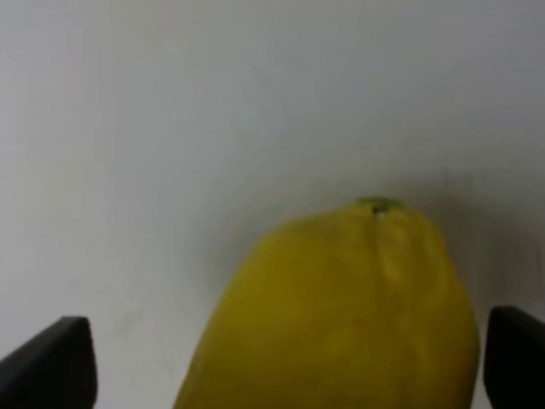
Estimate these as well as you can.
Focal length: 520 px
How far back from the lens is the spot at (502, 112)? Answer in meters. roughly 0.14 m
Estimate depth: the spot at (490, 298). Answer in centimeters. roughly 15 cm
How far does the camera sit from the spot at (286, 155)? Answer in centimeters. roughly 15 cm
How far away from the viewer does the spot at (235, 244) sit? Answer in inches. roughly 6 in
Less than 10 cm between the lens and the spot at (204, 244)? no
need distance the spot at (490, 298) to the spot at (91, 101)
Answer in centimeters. roughly 13 cm
